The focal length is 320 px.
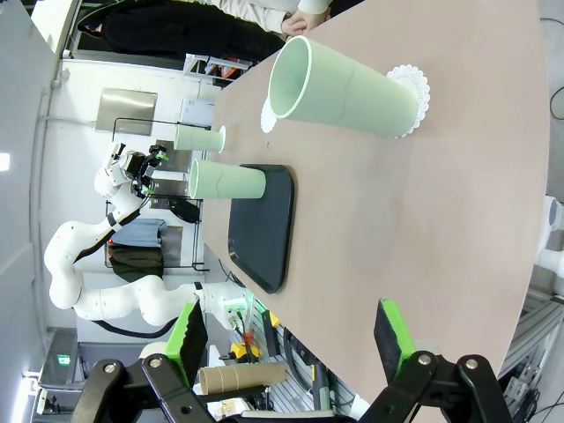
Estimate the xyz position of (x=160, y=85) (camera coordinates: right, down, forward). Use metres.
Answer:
(-1.663, -1.837, 3.890)

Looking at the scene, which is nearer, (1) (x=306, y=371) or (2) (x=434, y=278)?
(2) (x=434, y=278)

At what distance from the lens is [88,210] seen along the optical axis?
145.59 inches

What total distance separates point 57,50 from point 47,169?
1.567 metres

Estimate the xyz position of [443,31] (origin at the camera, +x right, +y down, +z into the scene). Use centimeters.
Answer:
(19.0, -22.2, 29.8)

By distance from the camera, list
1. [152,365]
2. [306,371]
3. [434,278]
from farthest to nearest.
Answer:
[306,371], [434,278], [152,365]

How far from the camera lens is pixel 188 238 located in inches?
176.31

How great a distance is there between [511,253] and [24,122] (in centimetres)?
394.4

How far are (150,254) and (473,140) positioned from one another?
4.321m

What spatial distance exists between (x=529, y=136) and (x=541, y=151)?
0.019m

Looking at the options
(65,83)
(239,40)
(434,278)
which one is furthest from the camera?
(65,83)

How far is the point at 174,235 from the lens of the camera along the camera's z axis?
438.0 centimetres

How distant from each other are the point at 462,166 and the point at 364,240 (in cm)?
17.2

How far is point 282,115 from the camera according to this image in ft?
1.017

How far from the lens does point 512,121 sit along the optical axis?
0.773ft

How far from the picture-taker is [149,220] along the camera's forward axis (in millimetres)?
4094

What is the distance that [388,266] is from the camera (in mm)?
382

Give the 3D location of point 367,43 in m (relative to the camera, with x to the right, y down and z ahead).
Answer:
(0.127, -0.264, 0.418)

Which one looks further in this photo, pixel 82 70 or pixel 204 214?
pixel 82 70

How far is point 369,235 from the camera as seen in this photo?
41.4 centimetres

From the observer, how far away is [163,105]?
12.971 ft

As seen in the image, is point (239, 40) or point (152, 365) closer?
point (152, 365)

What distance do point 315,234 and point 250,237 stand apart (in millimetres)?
279
